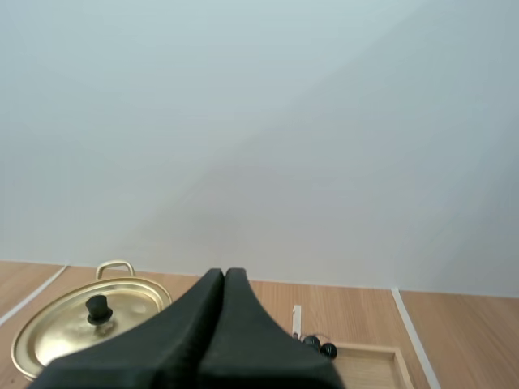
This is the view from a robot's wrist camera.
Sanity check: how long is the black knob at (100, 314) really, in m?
Approximately 0.033 metres.
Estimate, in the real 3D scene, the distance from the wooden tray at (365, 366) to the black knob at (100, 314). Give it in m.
Somewhere around 0.325 metres.
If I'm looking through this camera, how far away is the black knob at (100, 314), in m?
Somewhere near 0.365 metres.
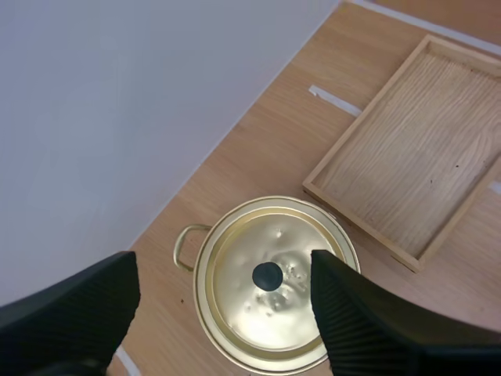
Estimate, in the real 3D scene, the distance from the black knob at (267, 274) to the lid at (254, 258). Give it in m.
Somewhere around 0.037 metres.
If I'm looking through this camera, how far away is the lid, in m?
Somewhere near 0.310 metres.
